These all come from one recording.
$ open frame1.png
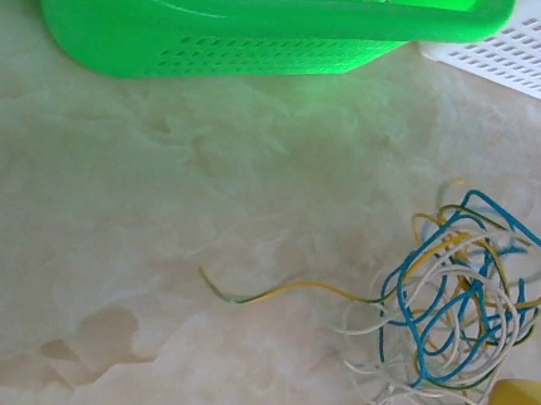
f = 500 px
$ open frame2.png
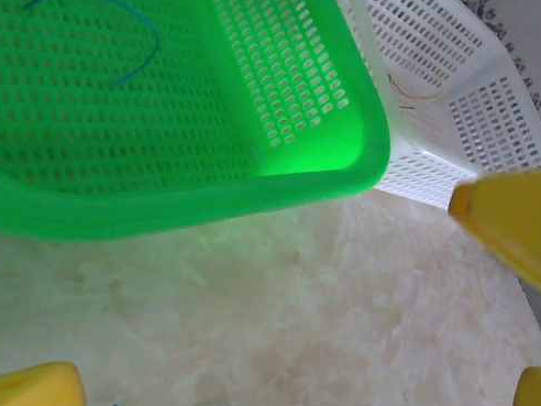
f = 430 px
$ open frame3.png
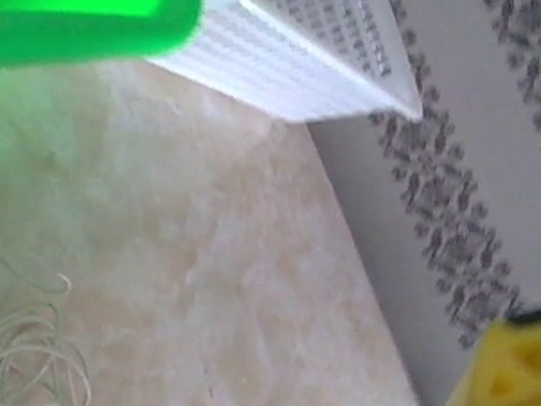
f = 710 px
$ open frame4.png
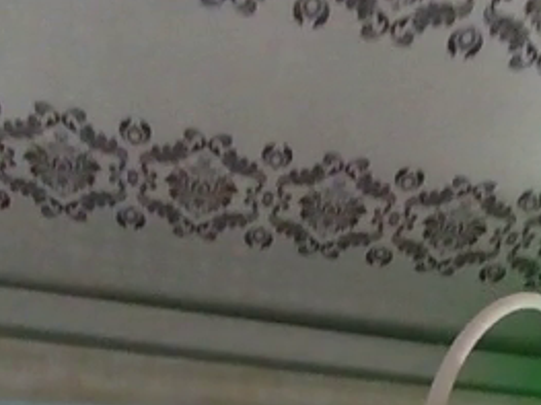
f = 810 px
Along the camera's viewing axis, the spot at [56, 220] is 16 in out.
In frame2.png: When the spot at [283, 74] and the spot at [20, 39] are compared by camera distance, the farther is the spot at [283, 74].
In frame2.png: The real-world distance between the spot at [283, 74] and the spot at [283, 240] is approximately 5 in.
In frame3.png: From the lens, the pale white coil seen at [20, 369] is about 11 in away.
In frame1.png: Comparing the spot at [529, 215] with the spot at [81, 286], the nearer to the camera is the spot at [81, 286].
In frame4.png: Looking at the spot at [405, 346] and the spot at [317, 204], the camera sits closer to the spot at [317, 204].
